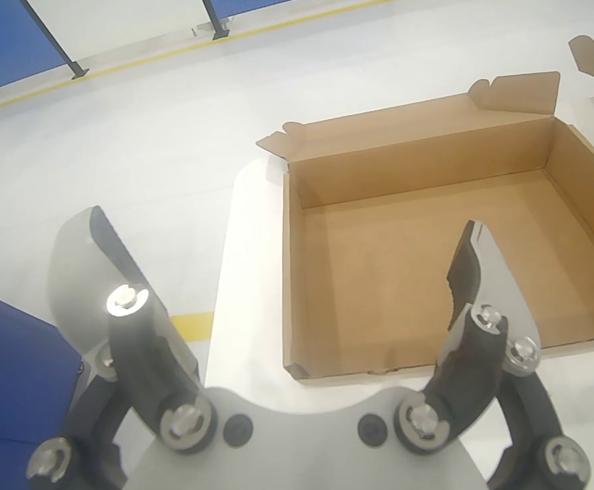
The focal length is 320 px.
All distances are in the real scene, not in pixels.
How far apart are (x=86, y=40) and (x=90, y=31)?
11.1 centimetres

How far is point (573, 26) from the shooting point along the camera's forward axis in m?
1.624

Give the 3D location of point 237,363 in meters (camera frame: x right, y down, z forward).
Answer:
(-0.059, 0.117, 0.332)

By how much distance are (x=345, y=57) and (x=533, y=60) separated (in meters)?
1.117

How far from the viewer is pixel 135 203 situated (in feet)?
5.508

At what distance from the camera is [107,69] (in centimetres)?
289.6

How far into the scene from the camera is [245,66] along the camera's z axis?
2.260 meters

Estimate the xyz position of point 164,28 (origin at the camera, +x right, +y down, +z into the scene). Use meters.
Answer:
(-1.223, -1.975, 2.712)

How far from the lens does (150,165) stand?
1.832 meters

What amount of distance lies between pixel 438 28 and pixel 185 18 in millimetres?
2166

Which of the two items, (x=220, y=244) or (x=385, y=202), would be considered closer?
(x=385, y=202)

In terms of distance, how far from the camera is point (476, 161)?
35.5 cm

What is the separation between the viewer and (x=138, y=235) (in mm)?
1549

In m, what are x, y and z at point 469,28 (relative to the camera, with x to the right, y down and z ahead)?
(1.133, -1.414, 1.858)

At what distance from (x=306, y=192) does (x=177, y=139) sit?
179.0 cm

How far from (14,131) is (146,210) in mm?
2066

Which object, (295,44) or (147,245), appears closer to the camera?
(147,245)

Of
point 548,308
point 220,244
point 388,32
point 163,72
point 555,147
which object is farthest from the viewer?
point 163,72

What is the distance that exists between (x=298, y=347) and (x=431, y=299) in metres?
0.140

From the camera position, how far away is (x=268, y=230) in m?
0.415

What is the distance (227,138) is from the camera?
1804 millimetres

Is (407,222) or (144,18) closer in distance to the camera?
(407,222)

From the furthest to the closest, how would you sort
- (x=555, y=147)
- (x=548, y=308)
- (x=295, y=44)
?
(x=295, y=44), (x=555, y=147), (x=548, y=308)
